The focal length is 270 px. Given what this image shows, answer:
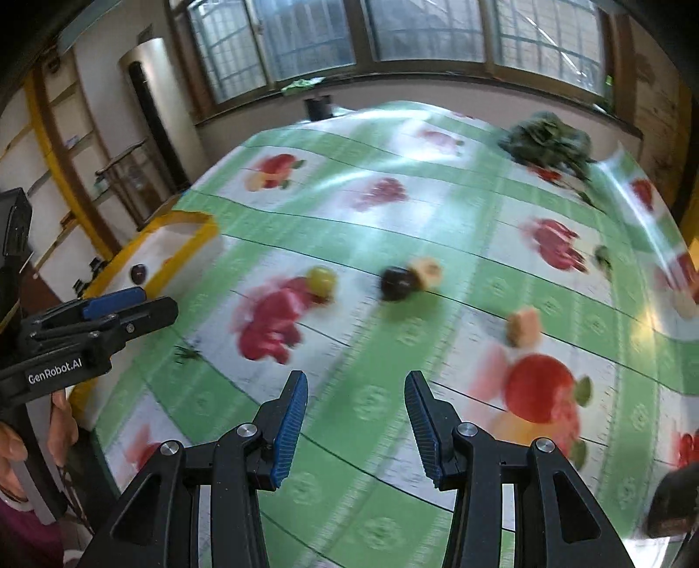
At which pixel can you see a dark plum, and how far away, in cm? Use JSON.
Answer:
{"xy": [396, 283], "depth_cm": 19.3}

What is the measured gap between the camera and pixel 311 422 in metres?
0.159

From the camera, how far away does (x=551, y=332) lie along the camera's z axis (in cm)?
16.3

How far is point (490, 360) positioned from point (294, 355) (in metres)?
0.138

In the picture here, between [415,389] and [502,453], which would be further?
[415,389]

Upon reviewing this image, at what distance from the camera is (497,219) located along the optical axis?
250mm

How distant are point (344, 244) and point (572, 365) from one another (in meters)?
0.230

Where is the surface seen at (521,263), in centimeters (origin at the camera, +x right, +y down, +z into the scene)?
(15.5, -4.3, 20.8)

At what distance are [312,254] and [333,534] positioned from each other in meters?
0.234

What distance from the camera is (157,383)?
193mm

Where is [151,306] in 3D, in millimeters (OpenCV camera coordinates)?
(-119, -2, 129)

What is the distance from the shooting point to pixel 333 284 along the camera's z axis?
21.3 centimetres

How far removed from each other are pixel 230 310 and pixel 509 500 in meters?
0.263

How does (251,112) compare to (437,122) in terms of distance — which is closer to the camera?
(437,122)

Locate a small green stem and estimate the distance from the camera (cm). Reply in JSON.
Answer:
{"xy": [186, 353], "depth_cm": 21.0}

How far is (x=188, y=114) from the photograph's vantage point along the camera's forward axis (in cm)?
128.4

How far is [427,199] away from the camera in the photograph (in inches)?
11.44

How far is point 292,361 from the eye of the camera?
189 millimetres

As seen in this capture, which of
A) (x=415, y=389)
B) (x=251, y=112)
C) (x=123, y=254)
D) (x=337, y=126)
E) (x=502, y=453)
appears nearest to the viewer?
(x=502, y=453)

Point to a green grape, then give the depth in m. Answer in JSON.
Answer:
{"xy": [321, 280], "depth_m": 0.211}
